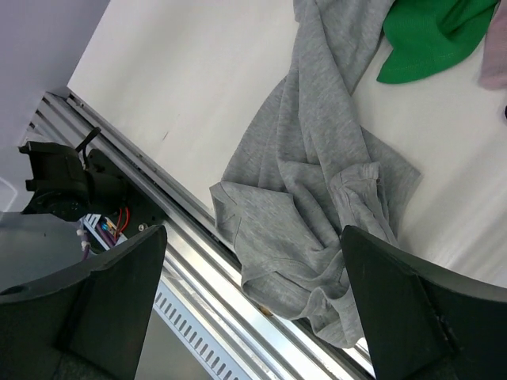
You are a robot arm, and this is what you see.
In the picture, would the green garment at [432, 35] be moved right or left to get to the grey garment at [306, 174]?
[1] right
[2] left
2
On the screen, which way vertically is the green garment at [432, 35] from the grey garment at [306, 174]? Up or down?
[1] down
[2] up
2
